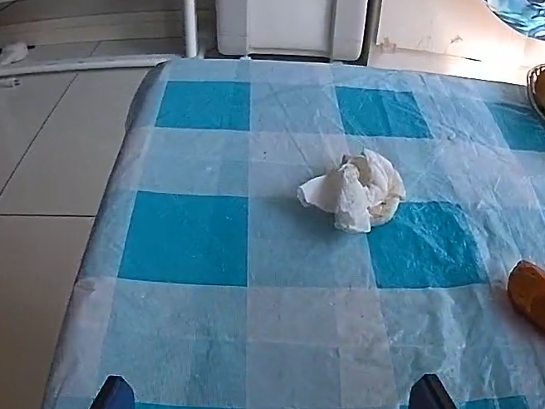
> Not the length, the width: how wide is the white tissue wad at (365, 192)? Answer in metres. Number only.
0.033
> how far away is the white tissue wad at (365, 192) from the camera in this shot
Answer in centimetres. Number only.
23.4
